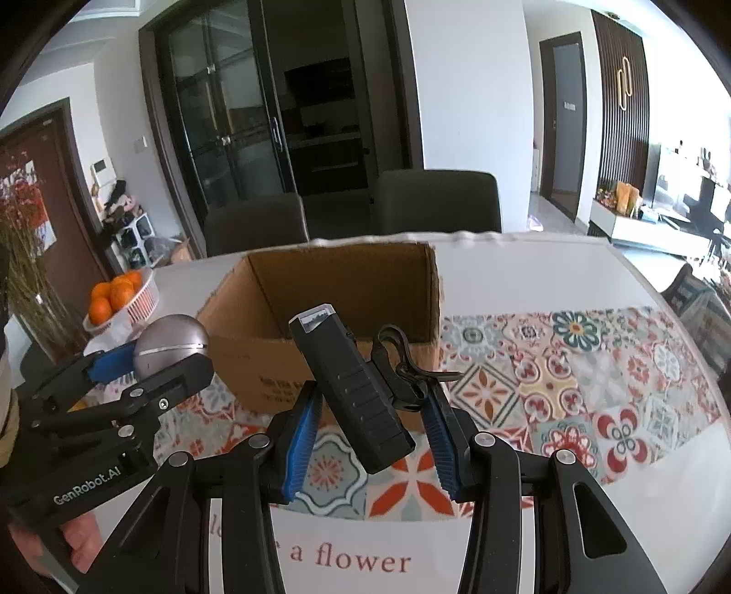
How far apart are the spot at (x=469, y=489) and the spot at (x=273, y=177) in real space, point to point?

A string stretched from the spot at (x=469, y=489) to the spot at (x=273, y=177) would measure 175.1 cm.

How far apart are the spot at (x=437, y=122) and the spot at (x=387, y=177) in real space, point to point?

A string stretched from the spot at (x=437, y=122) to the spot at (x=387, y=177) would measure 68.2 cm.

How far apart are the spot at (x=259, y=291) and the spot at (x=190, y=192) in real space, point to point?

A string stretched from the spot at (x=259, y=291) to the spot at (x=190, y=192) would measure 173.7 cm.

